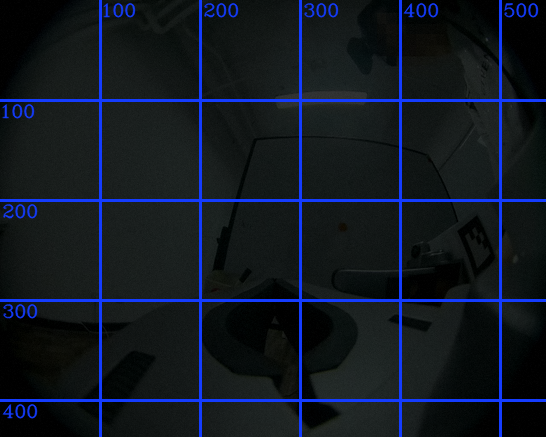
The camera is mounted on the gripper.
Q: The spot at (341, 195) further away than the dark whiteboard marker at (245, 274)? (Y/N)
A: Y
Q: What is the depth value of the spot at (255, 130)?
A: 230 cm
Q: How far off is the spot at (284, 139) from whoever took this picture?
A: 68 cm
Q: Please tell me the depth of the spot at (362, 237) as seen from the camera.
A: 42 cm
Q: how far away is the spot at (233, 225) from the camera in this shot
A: 52 cm
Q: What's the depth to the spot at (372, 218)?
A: 44 cm
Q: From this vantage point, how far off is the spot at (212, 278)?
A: 38 cm
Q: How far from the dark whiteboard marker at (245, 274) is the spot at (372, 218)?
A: 52 cm
